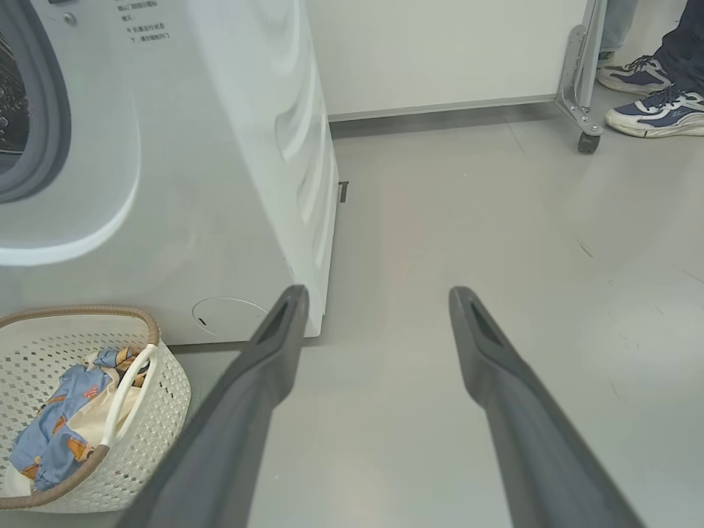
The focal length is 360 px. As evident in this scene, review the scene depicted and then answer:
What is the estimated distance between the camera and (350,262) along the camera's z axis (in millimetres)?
650

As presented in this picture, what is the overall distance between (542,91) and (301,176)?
2.337ft

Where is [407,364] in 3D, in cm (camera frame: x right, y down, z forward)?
(7.7, 13.8, 50.1)

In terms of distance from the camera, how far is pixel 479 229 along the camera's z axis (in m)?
0.663

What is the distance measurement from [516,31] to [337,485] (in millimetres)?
902

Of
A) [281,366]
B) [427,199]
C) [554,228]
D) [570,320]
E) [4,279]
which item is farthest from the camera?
[427,199]

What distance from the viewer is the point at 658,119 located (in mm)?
785

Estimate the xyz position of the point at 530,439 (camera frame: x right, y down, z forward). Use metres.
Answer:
(0.031, 0.031, 0.062)

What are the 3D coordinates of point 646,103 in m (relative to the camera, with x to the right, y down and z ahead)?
(0.693, -0.379, 0.804)

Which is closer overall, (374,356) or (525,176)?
(374,356)

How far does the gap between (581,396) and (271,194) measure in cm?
44.0

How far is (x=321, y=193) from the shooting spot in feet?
1.936

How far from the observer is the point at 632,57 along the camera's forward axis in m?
1.143

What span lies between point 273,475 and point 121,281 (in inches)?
11.35

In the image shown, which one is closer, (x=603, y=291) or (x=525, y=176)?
(x=603, y=291)

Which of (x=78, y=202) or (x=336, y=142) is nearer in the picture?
(x=78, y=202)

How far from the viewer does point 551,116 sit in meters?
0.918

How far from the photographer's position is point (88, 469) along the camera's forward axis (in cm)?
31.8

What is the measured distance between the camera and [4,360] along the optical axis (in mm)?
478

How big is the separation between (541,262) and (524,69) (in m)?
0.503

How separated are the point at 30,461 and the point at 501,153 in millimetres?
947

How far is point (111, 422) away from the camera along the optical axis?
33.5 centimetres

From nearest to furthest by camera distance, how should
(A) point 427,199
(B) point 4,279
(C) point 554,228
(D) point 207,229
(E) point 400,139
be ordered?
(D) point 207,229 < (B) point 4,279 < (C) point 554,228 < (A) point 427,199 < (E) point 400,139
